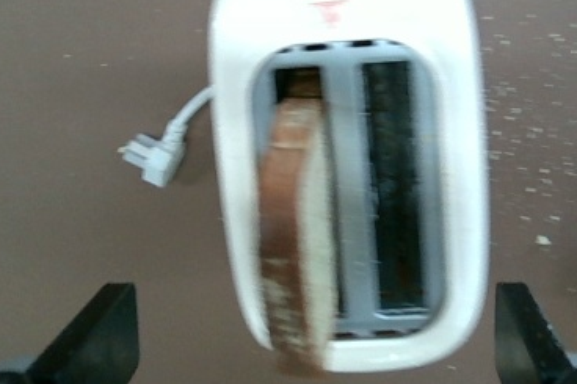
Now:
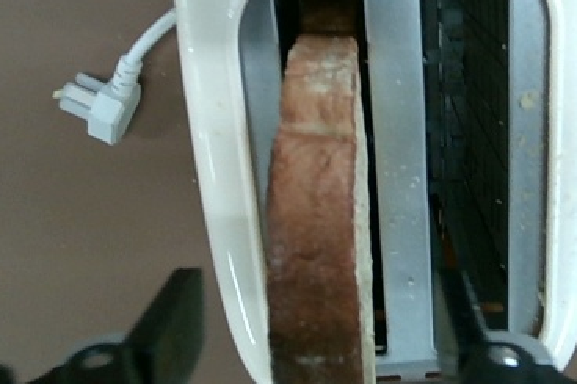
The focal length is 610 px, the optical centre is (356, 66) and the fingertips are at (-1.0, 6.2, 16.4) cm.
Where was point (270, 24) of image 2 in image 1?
[269, 91]
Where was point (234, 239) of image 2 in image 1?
[243, 215]
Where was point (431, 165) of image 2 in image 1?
[373, 183]
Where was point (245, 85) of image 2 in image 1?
[254, 128]
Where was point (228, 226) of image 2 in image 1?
[239, 207]
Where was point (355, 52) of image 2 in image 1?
[318, 107]
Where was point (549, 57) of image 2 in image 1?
[438, 109]
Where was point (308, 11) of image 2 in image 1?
[293, 84]
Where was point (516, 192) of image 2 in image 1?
[425, 200]
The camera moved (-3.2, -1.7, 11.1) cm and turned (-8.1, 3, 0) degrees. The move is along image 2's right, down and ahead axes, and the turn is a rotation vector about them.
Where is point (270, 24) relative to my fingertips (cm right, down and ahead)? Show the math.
Same point in image 1: (269, 91)
Lens distortion: small
Corrected for the turn = (269, 91) rotated by (8.1, -3, 0) degrees = (236, 4)
Parallax in x = 236 − 270 = -34 px
Pixels from centre = 236 − 356 = -120 px
Depth = (focal length × move right − pixels from centre × move ahead) ÷ parallax = (610 × (-3.2) − (-120) × 11.1) ÷ (-34) = (-1952 − (-1332)) ÷ (-34) = -620 ÷ (-34) = 18.2 cm
Right of the camera = (x − centre x) × depth ÷ focal length = (270 − 356) × 18.2 ÷ 610 = -2.6 cm
Down from the camera = (y − centre y) × depth ÷ focal length = (24 − 66) × 18.2 ÷ 610 = -1.3 cm
Offset = (right, down, depth) − fingertips = (-2.6, -1.3, 18.2) − (-1.0, 6.2, 16.4) = (-1.6, -7.5, 1.8) cm
Between the fingers? no
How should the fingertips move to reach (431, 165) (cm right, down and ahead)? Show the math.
Same point in image 1: (373, 183)
Lens distortion: small
Corrected for the turn = (373, 183) rotated by (8.1, -3, 0) degrees = (341, 95)
Parallax in x = 341 − 431 = -90 px
Pixels from centre = 341 − 356 = -15 px
Depth = (focal length × move right − pixels from centre × move ahead) ÷ parallax = (610 × (-3.2) − (-15) × 11.1) ÷ (-90) = (-1952 − (-166.5)) ÷ (-90) = -1785.5 ÷ (-90) = 19.8 cm
Right of the camera = (x − centre x) × depth ÷ focal length = (431 − 356) × 19.8 ÷ 610 = 2.4 cm
Down from the camera = (y − centre y) × depth ÷ focal length = (165 − 66) × 19.8 ÷ 610 = 3.2 cm
Offset = (right, down, depth) − fingertips = (2.4, 3.2, 19.8) − (-1.0, 6.2, 16.4) = (3.4, -3.0, 3.4) cm
Between the fingers? no
